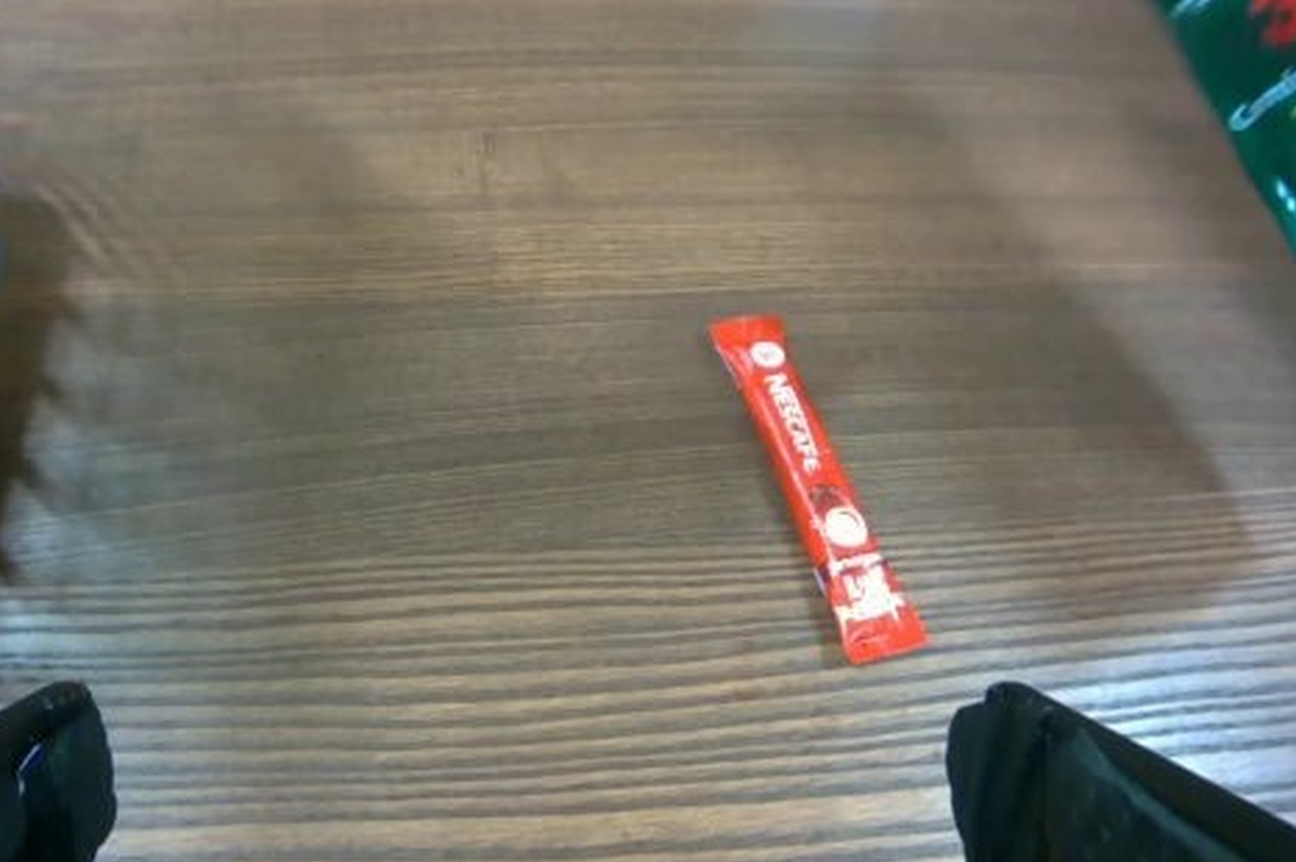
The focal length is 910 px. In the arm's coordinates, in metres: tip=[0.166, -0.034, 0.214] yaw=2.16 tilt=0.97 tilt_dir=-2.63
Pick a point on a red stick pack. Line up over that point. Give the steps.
Red stick pack: at (880, 618)
Spot straight below the gripper: (456, 855)
Offset right in the picture ≈ 0.157 m
Offset up in the picture ≈ 0.084 m
Picture right, in the arm's axes = (cos(yaw), sin(yaw)) = (cos(2.16), sin(2.16)) = (-0.556, 0.831)
Picture up, in the arm's axes = (-sin(yaw), cos(yaw)) = (-0.831, -0.556)
Move = offset right · picture right + offset up · picture up = 0.157 · (-0.556, 0.831) + 0.084 · (-0.831, -0.556) = (-0.157, 0.084) m
New position = tip + move = (0.166, -0.034) + (-0.157, 0.084) = (0.009, 0.050) m
Length of the move = √((-0.157)² + 0.084²) = 0.178 m
Already lined up (within 0.02 m)? 0.178 ≥ 0.02, so no
